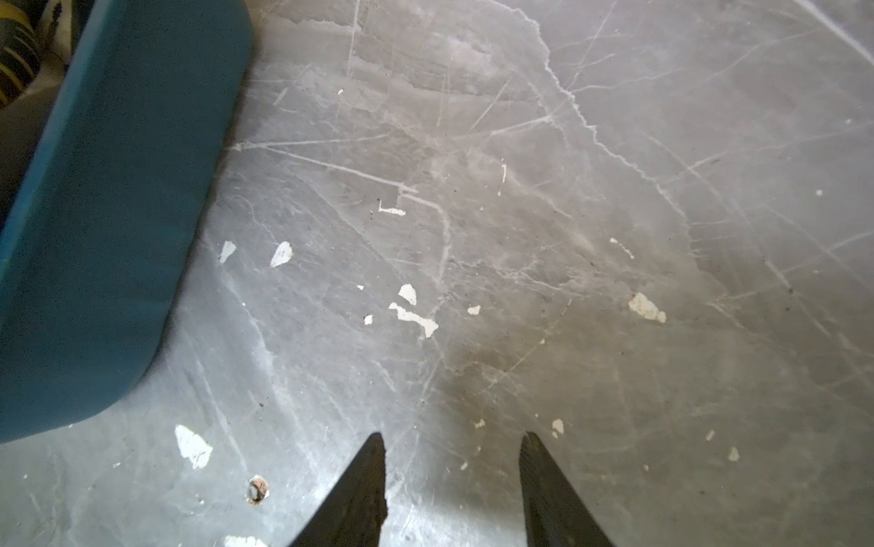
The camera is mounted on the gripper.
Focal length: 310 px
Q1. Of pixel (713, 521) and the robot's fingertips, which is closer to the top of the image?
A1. the robot's fingertips

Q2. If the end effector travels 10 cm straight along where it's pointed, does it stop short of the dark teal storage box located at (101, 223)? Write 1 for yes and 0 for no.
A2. 0

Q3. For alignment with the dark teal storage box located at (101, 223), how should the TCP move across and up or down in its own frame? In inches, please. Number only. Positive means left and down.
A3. (4.8, -2.2)

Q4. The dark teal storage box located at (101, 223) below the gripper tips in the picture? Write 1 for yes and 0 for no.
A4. 0

